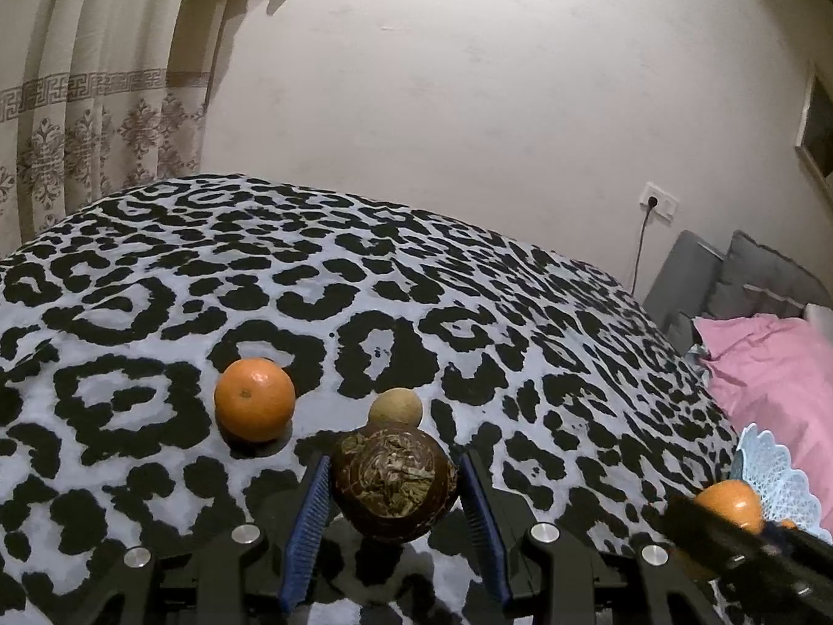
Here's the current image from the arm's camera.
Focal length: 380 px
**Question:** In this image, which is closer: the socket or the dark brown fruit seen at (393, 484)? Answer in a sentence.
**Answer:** The nearer one is the dark brown fruit.

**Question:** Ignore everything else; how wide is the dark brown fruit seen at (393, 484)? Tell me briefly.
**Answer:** Somewhere near 3.9 cm.

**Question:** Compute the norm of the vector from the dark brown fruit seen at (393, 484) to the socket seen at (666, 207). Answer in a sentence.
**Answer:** It's about 150.1 cm.

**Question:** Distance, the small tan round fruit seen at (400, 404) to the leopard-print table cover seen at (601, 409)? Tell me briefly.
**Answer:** roughly 17.7 cm

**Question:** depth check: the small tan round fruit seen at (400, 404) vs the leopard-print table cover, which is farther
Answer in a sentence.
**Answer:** It's the leopard-print table cover.

